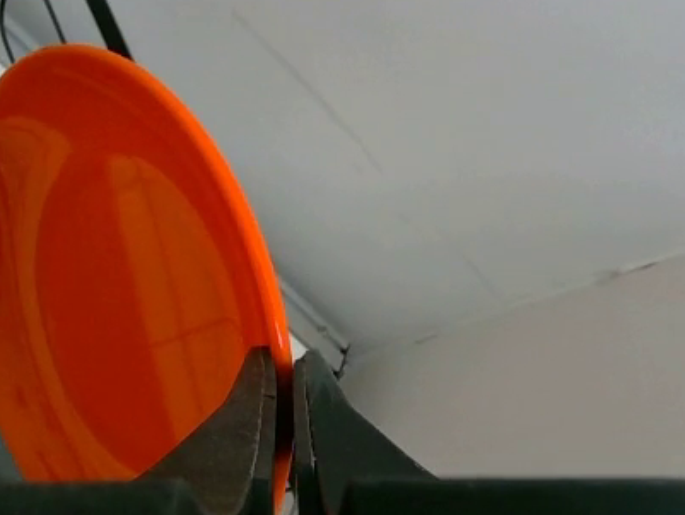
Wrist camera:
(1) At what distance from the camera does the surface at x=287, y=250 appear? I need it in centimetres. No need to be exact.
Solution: ~68 centimeters
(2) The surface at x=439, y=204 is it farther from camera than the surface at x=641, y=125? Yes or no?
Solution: Yes
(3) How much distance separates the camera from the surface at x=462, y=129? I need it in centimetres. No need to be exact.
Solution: ~54 centimeters
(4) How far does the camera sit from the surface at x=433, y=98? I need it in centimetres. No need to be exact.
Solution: ~53 centimeters
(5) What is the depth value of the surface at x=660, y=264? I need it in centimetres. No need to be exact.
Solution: ~57 centimeters
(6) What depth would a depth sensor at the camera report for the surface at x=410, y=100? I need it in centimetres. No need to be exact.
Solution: ~53 centimeters
